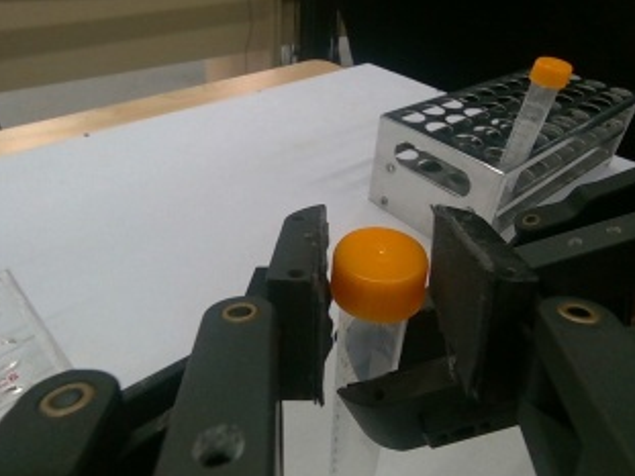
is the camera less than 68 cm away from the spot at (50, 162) Yes.
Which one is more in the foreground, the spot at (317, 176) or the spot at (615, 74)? spot at (317, 176)
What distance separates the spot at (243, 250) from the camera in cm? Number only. 30.5
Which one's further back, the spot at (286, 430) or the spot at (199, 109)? spot at (199, 109)
